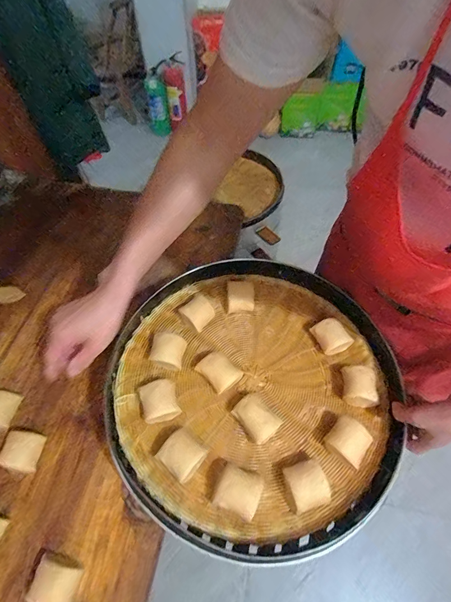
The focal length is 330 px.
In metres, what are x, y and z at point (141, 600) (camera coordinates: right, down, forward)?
(-0.111, 0.392, 0.439)

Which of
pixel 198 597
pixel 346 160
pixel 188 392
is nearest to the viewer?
pixel 188 392

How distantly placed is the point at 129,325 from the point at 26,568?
14.41 inches

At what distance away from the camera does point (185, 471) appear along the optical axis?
17.51 inches

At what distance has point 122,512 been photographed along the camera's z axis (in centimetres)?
49.7

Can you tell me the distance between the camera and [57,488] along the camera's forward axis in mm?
521

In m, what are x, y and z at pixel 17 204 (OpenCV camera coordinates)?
(-0.526, -0.243, 0.844)

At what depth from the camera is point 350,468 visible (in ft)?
1.580

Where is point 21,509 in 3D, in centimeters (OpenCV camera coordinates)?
(-30.8, 31.4, 50.4)

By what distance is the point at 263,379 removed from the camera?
56.2 cm

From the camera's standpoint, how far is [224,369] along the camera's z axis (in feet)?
1.739

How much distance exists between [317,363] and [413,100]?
42.6 cm

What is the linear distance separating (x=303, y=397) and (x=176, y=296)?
0.288 m

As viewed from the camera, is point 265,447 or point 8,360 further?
point 8,360

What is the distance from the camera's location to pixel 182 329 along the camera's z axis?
0.596 m

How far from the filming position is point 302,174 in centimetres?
167.0

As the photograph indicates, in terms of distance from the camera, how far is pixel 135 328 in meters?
0.589

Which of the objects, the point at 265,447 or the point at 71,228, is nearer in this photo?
the point at 265,447

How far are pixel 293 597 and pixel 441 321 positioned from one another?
0.938m

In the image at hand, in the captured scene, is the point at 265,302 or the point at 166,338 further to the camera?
the point at 265,302

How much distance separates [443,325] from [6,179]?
1.030 m

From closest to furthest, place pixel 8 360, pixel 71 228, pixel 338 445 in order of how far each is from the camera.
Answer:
pixel 338 445 → pixel 8 360 → pixel 71 228

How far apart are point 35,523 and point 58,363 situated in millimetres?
253
